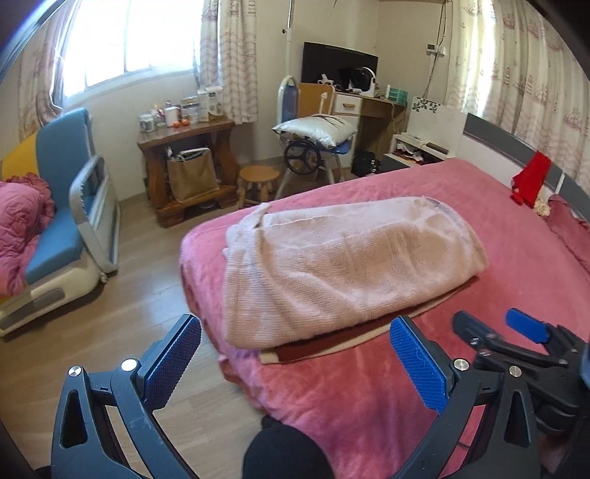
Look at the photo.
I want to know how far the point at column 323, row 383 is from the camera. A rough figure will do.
Its depth is about 0.26 meters.

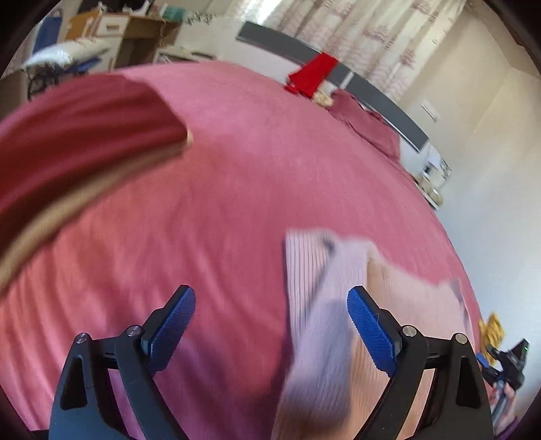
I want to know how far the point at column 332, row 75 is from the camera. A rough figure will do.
Its depth is about 1.15 meters.

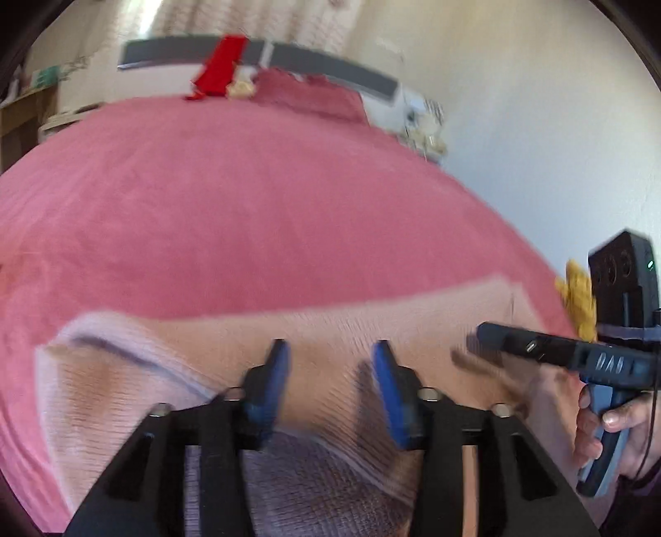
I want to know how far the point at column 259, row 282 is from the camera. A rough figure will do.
Its depth is about 0.20 meters.

